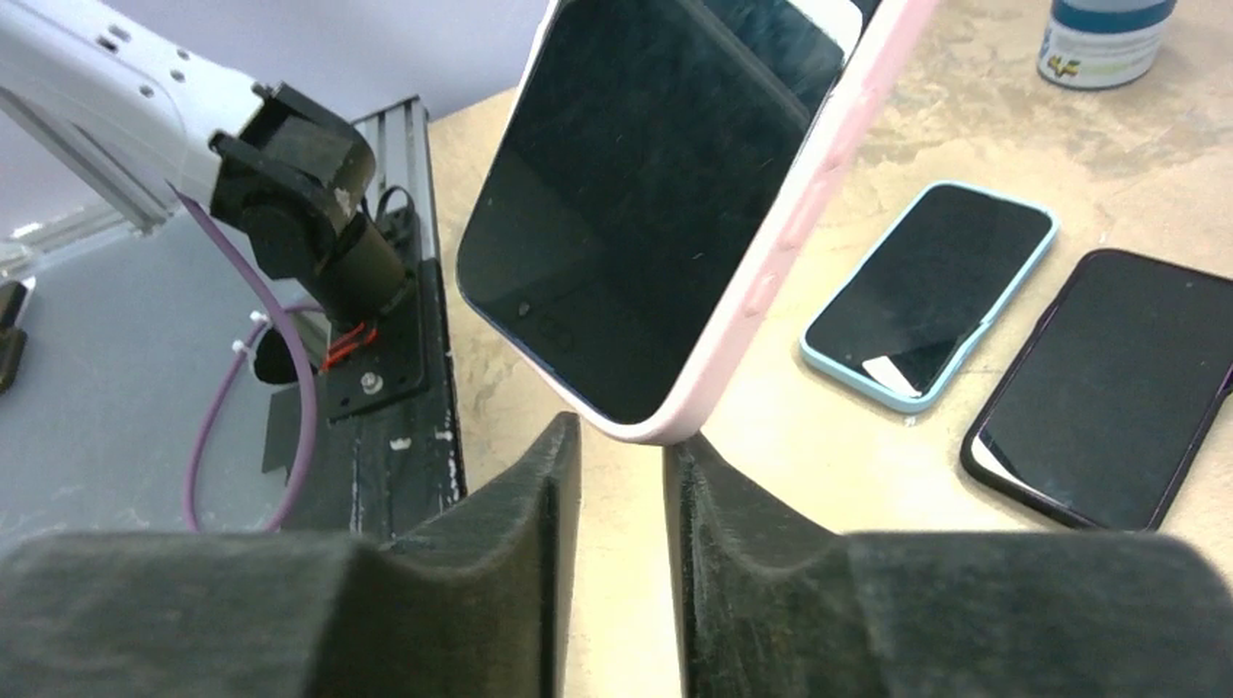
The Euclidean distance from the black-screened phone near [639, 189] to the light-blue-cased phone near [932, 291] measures 27.2 centimeters.
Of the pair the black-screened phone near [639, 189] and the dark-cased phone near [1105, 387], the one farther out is the dark-cased phone.
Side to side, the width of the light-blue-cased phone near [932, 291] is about 7.7 centimeters.
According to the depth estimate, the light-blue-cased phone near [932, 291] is 33.2 centimeters from the camera.
